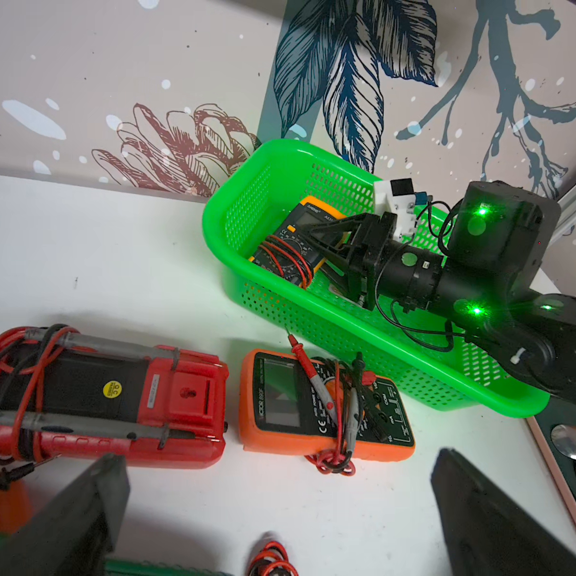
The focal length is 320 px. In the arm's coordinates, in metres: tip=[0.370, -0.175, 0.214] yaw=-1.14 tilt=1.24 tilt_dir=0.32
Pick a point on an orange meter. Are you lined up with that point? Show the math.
Orange meter: at (325, 403)
Going straight down, the gripper lands at: (198, 547)
Error right in the picture: about 0.087 m
Error up in the picture: about 0.091 m
Picture right, in the arm's axes = (cos(yaw), sin(yaw)) = (cos(-1.14), sin(-1.14)) = (0.418, -0.909)
Picture up, in the arm's axes = (-sin(yaw), cos(yaw)) = (0.909, 0.418)
Move = error right * picture right + error up * picture up = 0.087 * (0.418, -0.909) + 0.091 * (0.909, 0.418) = (0.119, -0.041) m
Goal = tip + move = (0.370, -0.175) + (0.119, -0.041) = (0.489, -0.216) m
Length of the move = sqrt(0.119^2 + (-0.041)^2) = 0.126 m
Lined up (within 0.02 m)? 0.126 >= 0.02, so no
